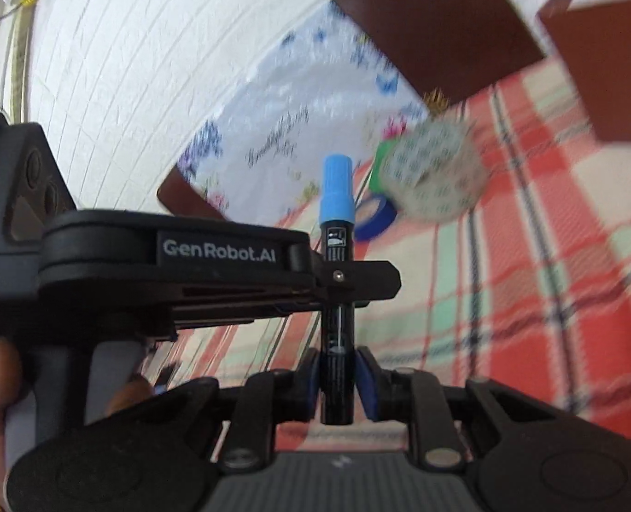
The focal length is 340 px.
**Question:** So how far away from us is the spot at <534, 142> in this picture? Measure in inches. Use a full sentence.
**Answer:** The distance from the camera to the spot at <534, 142> is 9.3 inches.

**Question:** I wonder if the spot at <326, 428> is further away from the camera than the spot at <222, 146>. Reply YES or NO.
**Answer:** NO

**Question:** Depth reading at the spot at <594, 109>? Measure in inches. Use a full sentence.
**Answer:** Looking through the camera, the spot at <594, 109> is about 6.1 inches away.

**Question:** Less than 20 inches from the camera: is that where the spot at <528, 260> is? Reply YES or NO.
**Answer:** YES

